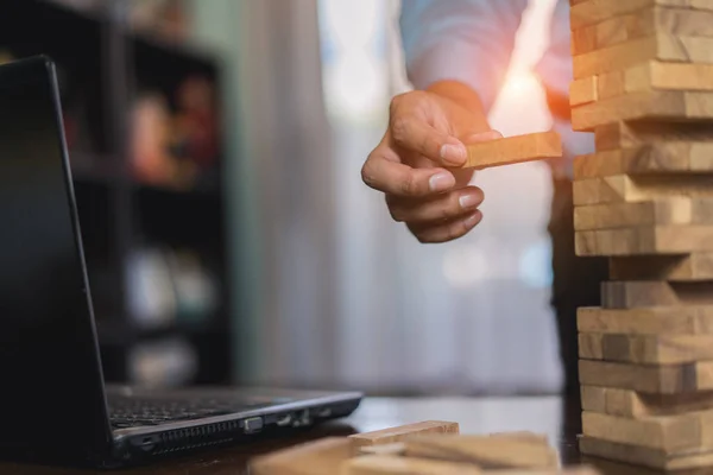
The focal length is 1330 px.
The true length of the loose wooden block on table at (485,451), not its pixel size, is 70 millimeters.
The picture puts the loose wooden block on table at (485,451) at a depth of 609 millimeters.
